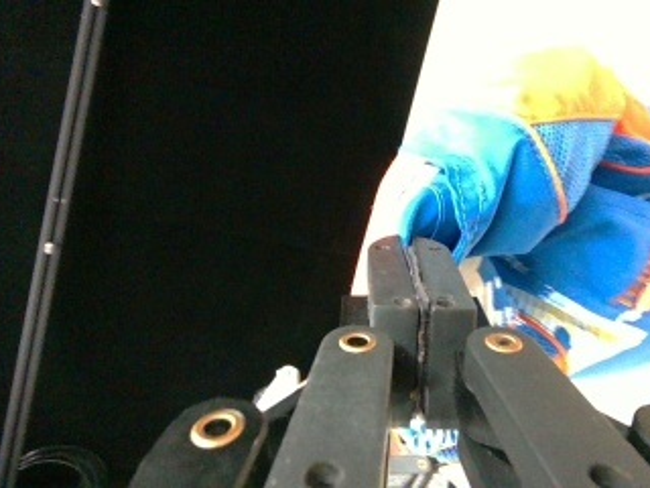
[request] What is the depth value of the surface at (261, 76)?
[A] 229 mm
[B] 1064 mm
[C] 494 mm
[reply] B
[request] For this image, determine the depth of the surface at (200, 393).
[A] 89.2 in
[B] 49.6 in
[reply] B
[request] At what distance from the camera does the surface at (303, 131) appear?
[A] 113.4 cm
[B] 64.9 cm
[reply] A
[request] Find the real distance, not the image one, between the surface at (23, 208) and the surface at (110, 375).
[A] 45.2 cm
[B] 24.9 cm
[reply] A
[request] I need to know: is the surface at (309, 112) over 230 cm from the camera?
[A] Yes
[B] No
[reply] B
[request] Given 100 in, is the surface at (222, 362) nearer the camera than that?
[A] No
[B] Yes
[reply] B
